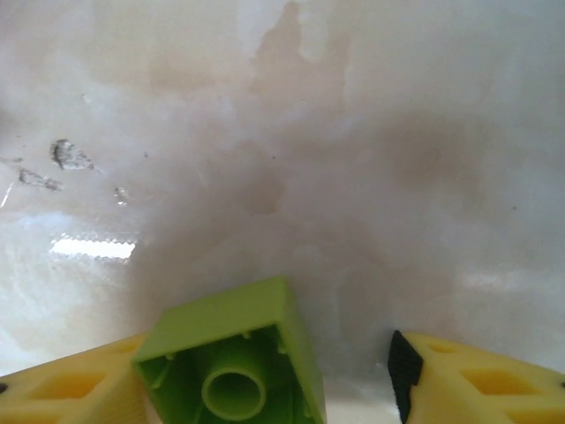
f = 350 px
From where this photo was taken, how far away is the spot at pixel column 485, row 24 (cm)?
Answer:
7.1cm
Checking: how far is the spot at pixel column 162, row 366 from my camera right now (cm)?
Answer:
7.9cm
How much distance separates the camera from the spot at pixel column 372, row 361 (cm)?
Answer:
9.3cm
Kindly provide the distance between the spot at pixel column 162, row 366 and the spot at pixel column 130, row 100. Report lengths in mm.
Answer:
60mm
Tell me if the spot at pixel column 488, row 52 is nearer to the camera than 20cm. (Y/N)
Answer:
Y
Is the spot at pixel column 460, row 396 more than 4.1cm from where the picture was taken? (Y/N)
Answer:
Y
